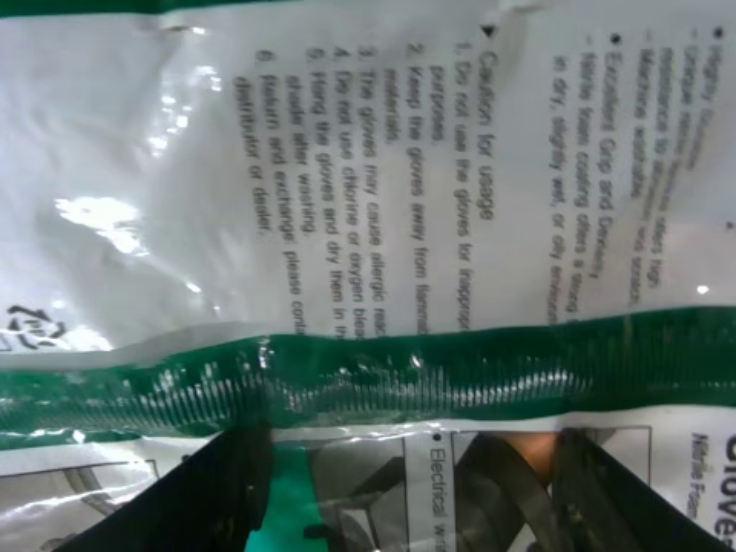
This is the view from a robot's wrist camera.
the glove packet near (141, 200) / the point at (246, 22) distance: 3cm
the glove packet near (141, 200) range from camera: 8cm
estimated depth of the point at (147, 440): 9cm
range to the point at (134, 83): 8cm
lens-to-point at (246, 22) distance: 7cm
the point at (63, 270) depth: 9cm
